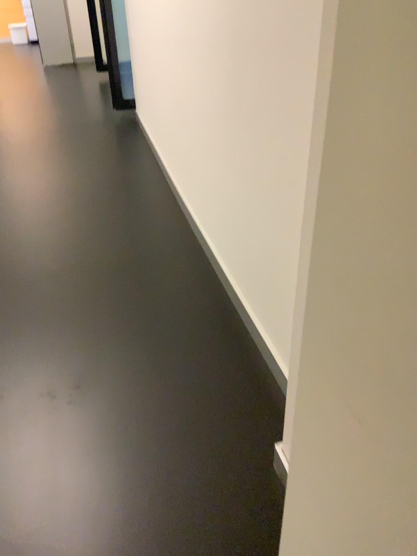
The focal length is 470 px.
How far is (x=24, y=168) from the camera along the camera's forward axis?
3.24 meters

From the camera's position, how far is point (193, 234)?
7.66 feet

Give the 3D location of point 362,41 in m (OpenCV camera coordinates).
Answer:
(0.13, -0.20, 0.40)

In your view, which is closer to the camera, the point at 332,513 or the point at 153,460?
the point at 332,513

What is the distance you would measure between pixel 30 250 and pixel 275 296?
1.38 m

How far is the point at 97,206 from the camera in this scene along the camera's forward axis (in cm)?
268

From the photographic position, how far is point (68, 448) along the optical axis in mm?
1329

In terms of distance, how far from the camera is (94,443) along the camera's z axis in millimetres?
1340

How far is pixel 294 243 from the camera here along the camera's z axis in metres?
1.21

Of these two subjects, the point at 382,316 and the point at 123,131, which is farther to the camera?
the point at 123,131

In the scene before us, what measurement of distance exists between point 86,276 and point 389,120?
1832 mm

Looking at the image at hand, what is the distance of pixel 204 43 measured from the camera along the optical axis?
1712mm

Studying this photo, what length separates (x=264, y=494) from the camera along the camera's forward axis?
118cm

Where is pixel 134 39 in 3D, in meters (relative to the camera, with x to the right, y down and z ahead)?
(-0.53, -1.70, 3.32)

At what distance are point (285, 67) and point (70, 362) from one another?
1.16 meters

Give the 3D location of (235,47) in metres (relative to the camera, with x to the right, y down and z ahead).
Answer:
(0.08, -0.69, 1.40)

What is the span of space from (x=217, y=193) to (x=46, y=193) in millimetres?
1468

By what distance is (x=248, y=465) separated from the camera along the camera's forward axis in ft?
4.13

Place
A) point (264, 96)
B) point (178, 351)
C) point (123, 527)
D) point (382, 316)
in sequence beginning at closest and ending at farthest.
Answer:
point (382, 316) < point (123, 527) < point (264, 96) < point (178, 351)

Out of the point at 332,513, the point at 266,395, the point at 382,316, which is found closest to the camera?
the point at 382,316

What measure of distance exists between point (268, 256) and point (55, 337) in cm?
85

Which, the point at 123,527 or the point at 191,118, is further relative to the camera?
the point at 191,118

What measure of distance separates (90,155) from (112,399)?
94.1 inches
